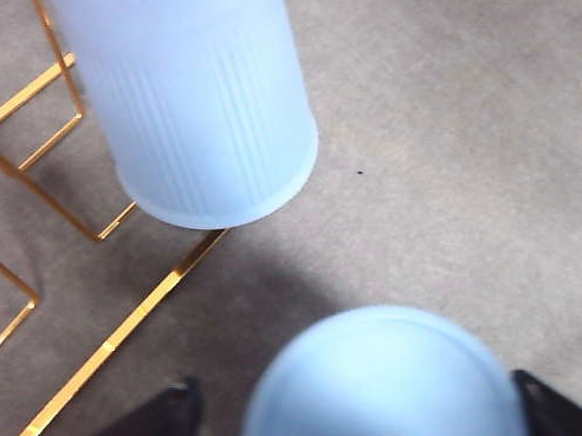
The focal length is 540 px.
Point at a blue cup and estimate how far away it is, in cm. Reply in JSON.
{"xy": [188, 65], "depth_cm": 15.3}
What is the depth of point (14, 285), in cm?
23.7
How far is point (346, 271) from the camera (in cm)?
25.9
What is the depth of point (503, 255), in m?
0.271
